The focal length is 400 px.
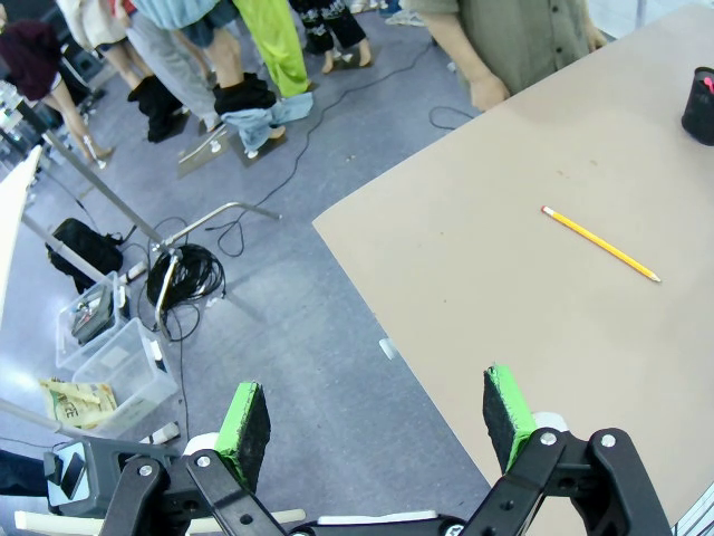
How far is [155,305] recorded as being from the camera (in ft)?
6.12

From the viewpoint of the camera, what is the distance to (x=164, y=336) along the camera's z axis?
5.689 feet

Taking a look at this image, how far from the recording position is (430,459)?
118.3 cm

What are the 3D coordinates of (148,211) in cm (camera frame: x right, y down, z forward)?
(-130.1, -39.0, 229.3)

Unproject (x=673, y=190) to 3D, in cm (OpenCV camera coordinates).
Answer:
(43.7, -11.5, 42.9)

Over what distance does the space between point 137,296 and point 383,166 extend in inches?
57.35

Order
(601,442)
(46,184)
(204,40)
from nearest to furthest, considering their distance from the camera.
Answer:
(601,442) → (204,40) → (46,184)

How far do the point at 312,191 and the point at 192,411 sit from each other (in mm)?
1141

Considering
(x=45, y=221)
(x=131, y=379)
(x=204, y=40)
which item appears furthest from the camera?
(x=45, y=221)

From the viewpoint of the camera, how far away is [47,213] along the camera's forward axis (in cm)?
293.2

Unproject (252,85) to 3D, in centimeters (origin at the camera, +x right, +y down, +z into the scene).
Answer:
(-53.9, -97.8, 190.3)

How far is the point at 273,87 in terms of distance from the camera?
245.0cm

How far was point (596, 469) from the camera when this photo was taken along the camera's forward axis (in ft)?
0.26

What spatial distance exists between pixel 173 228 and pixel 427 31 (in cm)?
206.4

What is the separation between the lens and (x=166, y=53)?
1.97 metres

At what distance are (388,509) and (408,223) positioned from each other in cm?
101.3

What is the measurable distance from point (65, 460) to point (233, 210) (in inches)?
56.74

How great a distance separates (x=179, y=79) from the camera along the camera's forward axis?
2.14 metres

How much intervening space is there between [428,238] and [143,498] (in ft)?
1.53

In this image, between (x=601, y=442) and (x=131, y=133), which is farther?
(x=131, y=133)

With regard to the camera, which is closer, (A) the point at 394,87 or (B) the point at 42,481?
(B) the point at 42,481

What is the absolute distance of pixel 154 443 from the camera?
4.728ft

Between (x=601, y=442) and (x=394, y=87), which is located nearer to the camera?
(x=601, y=442)
